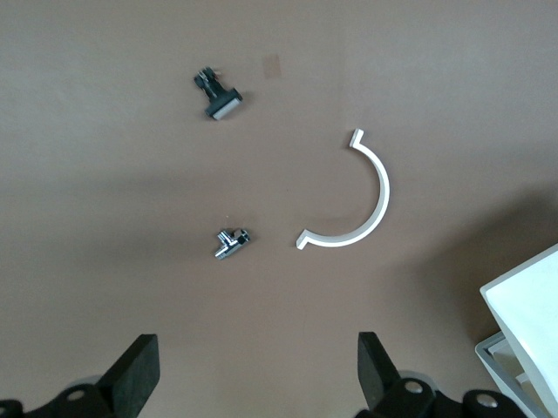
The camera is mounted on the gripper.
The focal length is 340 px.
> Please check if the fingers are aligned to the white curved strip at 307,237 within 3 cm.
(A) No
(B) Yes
A
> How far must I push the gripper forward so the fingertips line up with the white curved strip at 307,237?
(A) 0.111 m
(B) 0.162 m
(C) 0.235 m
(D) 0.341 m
D
